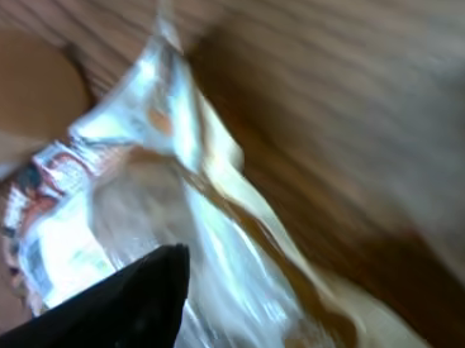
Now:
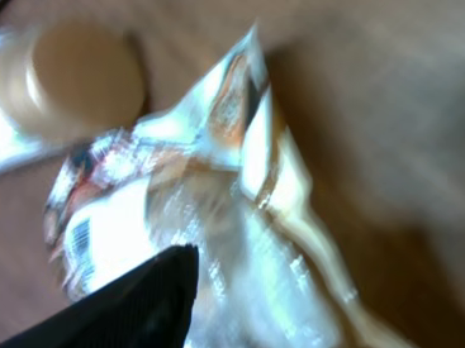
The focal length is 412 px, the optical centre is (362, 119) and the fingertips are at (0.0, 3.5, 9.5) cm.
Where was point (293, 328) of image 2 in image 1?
[255, 304]
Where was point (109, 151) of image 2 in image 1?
[53, 159]
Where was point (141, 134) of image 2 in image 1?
[79, 135]
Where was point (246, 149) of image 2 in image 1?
[179, 129]
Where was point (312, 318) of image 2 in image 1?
[271, 290]
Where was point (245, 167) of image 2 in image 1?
[181, 147]
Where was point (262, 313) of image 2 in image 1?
[220, 294]
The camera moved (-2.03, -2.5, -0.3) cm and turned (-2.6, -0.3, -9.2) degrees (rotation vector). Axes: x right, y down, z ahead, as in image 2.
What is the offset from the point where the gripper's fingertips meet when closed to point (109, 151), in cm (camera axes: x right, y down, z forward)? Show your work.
Same point in image 1: (53, 159)
Lens distortion: small
Without the rotation = (53, 159) rotated by (2.6, 0.3, 9.2) degrees = (56, 91)
Shift in y = 91 - 151 = -60 px
Pixels from centre = 91 - 119 = -28 px
Depth = (focal length * move down - pixels from centre * move ahead) / shift = (412 * (-2.5) - (-28) * (-0.3)) / (-60) = (-1030 - 8.4) / (-60) = -1038.4 / (-60) = 17.3 cm
Right of the camera = (x - centre x) * depth / focal length = (109 - 362) * 17.3 / 412 = -10.6 cm
Down from the camera = (y - centre y) * depth / focal length = (151 - 119) * 17.3 / 412 = 1.3 cm
Offset = (right, down, depth) - fingertips = (-10.6, 1.3, 17.3) - (0.0, 3.5, 9.5) = (-10.6, -2.2, 7.8) cm
Would the fingertips close on that exact spot? no
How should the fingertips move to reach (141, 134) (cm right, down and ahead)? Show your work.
Same point in image 1: (79, 135)
Lens distortion: small
Without the rotation = (79, 135) rotated by (2.6, 0.3, 9.2) degrees = (84, 71)
Shift in y = 71 - 134 = -63 px
Pixels from centre = 71 - 119 = -48 px
Depth = (focal length * move down - pixels from centre * move ahead) / shift = (412 * (-2.5) - (-48) * (-0.3)) / (-63) = (-1030 - 14.4) / (-63) = -1044.4 / (-63) = 16.6 cm
Right of the camera = (x - centre x) * depth / focal length = (141 - 362) * 16.6 / 412 = -8.9 cm
Down from the camera = (y - centre y) * depth / focal length = (134 - 119) * 16.6 / 412 = 0.6 cm
Offset = (right, down, depth) - fingertips = (-8.9, 0.6, 16.6) - (0.0, 3.5, 9.5) = (-8.9, -2.9, 7.1) cm
Would the fingertips close on that exact spot? no
